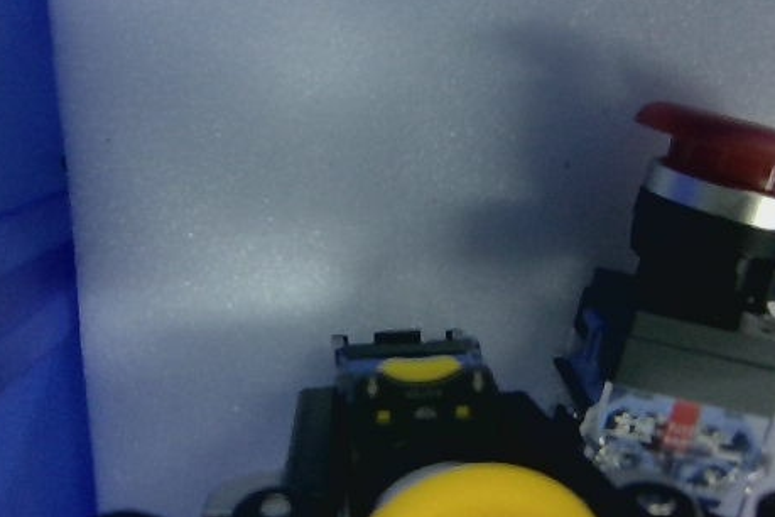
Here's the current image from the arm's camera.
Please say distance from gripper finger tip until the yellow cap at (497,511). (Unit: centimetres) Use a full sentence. From the fingertips, the distance to the yellow cap at (497,511) comes to 5.9 centimetres.
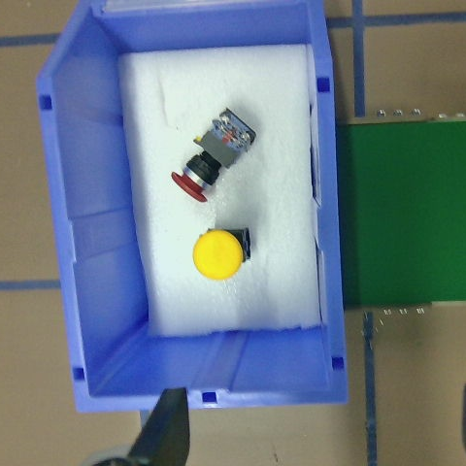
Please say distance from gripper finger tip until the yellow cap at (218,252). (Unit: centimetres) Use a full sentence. From the fingertips, the distance to the yellow cap at (218,252) comes to 20.2 centimetres.
